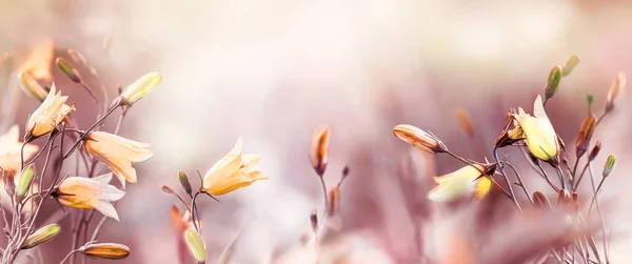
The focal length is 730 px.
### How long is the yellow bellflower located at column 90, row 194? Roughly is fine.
2 centimeters

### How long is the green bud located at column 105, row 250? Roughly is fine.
2 centimeters

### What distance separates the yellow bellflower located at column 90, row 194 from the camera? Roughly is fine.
26 centimeters

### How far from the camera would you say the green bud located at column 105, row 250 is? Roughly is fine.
26 centimeters

